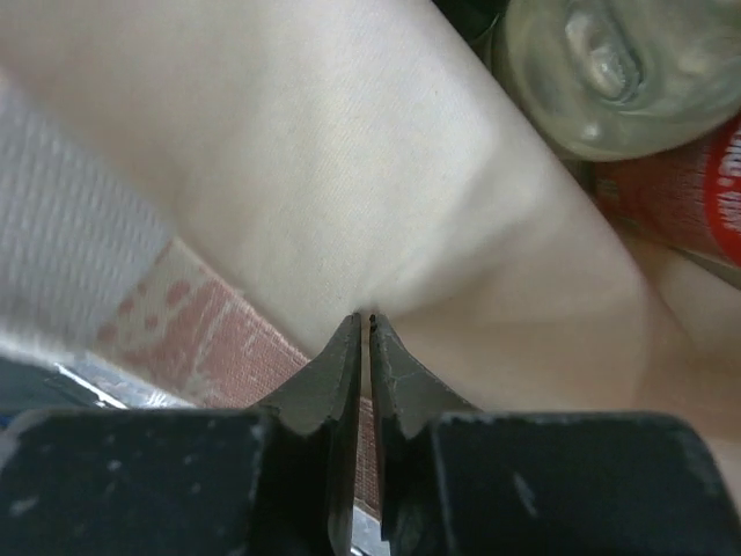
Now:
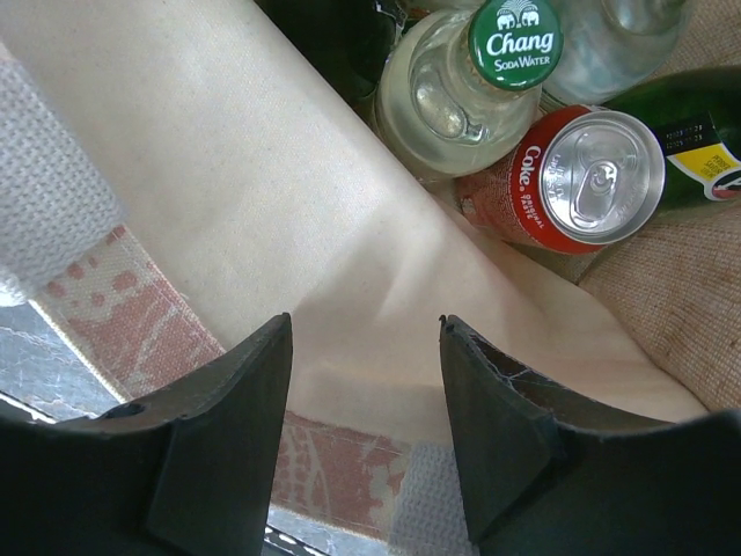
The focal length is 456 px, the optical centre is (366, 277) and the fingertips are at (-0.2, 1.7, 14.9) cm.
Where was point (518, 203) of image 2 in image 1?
[712, 204]
